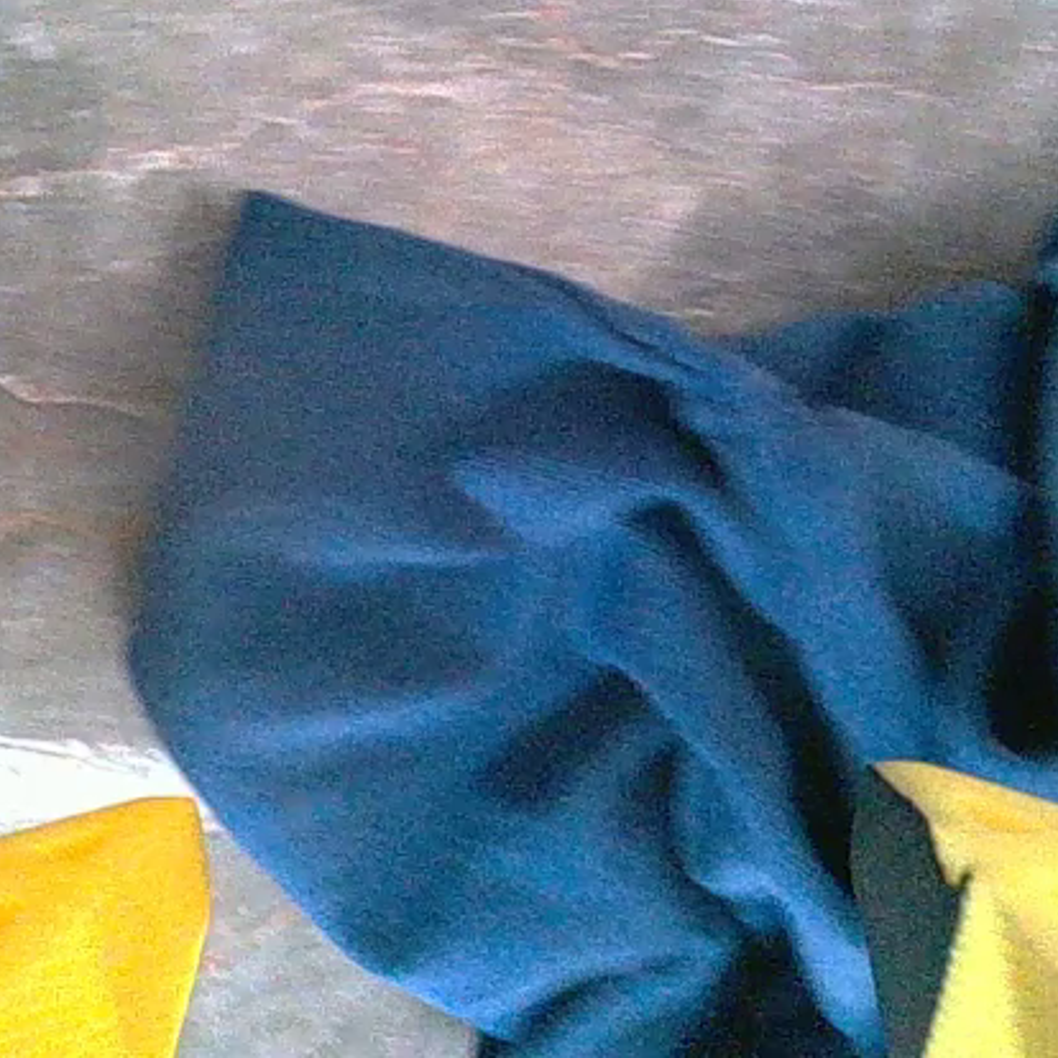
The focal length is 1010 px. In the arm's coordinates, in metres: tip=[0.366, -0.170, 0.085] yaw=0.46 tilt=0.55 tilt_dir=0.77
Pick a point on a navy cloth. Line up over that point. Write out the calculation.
Navy cloth: at (553, 599)
Spot straight below the gripper: (336, 610)
Error right in the picture ≈ 0.029 m
Error up in the picture ≈ -0.002 m
Picture right, in the arm's axes = (cos(yaw), sin(yaw)) = (cos(0.46), sin(0.46)) = (0.896, 0.444)
Picture up, in the arm's axes = (-sin(yaw), cos(yaw)) = (-0.444, 0.896)
Move = error right × picture right + error up × picture up = 0.029 × (0.896, 0.444) + (-0.002) × (-0.444, 0.896) = (0.027, 0.011) m
Goal = tip + move = (0.366, -0.170) + (0.027, 0.011) = (0.393, -0.159) m
Distance to move = √(0.027² + 0.011²) = 0.029 m
Lined up before the move (within 0.02 m)? 0.029 ≥ 0.02, so no
